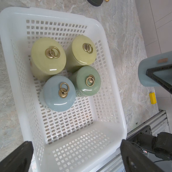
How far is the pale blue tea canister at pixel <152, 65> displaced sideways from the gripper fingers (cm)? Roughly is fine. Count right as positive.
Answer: +20
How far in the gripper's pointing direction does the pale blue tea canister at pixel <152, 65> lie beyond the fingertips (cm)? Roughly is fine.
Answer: 19
